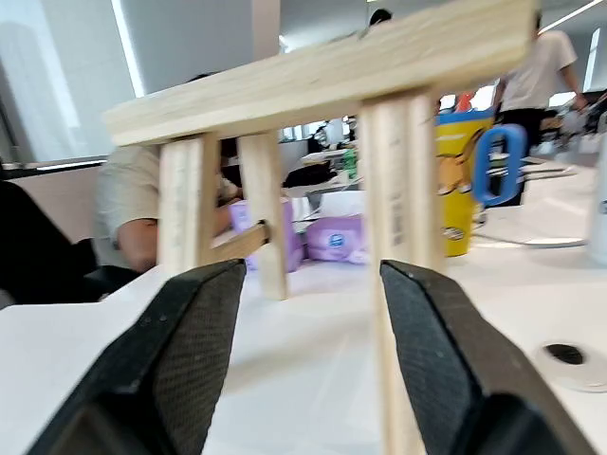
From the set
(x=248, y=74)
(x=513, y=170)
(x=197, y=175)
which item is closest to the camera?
(x=248, y=74)

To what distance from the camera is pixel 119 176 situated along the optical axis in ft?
2.195

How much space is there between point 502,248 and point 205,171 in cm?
46.4

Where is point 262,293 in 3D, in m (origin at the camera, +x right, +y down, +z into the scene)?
(-0.069, 0.068, 0.419)

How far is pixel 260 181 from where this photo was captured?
0.301m

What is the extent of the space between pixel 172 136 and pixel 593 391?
35.0 centimetres

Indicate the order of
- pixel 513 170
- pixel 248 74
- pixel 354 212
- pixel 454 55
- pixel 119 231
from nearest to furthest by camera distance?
pixel 454 55, pixel 248 74, pixel 513 170, pixel 354 212, pixel 119 231

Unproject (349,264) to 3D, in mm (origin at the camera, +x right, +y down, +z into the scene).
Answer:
(67, 30, 474)

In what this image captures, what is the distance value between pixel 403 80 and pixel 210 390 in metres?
0.136

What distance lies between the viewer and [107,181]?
26.63 inches

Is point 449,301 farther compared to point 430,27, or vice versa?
point 430,27

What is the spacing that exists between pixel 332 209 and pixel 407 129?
14.95 inches

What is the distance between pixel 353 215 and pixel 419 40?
37.6 cm

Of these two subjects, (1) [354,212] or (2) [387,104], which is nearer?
(2) [387,104]

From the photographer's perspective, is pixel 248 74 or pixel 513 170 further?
pixel 513 170

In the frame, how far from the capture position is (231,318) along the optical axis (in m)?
0.089

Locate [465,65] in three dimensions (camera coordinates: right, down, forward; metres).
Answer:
(0.062, -0.072, 0.114)

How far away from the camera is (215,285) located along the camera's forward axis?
7.6cm

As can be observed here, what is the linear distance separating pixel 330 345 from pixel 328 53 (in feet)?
0.825

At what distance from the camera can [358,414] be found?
0.219 meters

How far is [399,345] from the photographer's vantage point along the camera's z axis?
83 mm

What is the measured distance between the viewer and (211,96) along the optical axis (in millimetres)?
167

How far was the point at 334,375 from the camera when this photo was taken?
0.843 feet
